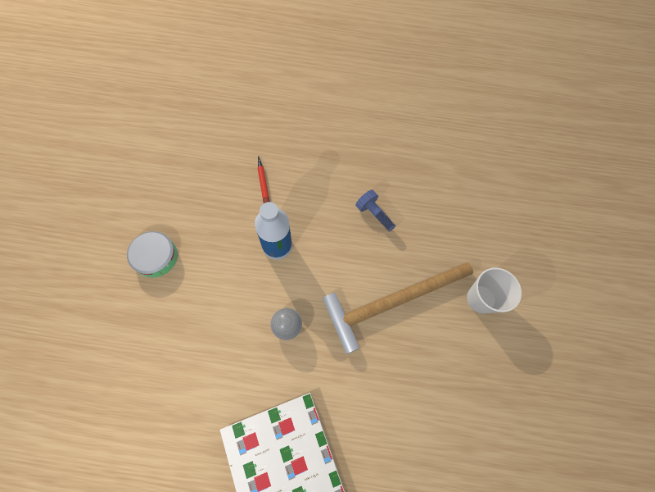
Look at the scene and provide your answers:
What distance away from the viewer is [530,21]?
3.383 ft

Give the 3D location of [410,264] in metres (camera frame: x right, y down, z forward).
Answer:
(0.166, 0.037, 0.783)

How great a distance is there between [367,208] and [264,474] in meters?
0.51

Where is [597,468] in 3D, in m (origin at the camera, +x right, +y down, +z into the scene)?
(0.459, 0.378, 0.667)

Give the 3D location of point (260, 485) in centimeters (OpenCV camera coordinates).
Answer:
(-10.5, 37.6, 61.5)

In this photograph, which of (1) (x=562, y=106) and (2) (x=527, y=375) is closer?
(2) (x=527, y=375)

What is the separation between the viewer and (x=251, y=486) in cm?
61.4

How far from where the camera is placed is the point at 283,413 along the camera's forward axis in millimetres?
652

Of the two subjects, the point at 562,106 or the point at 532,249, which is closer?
the point at 532,249

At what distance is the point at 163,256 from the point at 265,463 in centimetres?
40.3

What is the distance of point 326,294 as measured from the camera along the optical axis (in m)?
0.76

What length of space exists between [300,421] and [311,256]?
11.80 inches

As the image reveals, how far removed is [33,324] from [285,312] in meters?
0.46

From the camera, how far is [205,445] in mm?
657

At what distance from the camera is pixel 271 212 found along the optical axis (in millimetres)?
632

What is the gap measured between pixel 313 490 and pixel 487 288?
475 mm

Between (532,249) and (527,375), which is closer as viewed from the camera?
(527,375)

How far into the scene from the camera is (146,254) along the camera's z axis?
0.73 m

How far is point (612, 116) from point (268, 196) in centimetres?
83.3

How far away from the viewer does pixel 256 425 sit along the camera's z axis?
645 mm

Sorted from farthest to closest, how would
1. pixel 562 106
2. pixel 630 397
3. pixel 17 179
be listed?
pixel 562 106
pixel 17 179
pixel 630 397

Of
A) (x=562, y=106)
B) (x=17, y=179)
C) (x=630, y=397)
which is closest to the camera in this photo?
(x=630, y=397)

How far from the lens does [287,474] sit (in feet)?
2.04
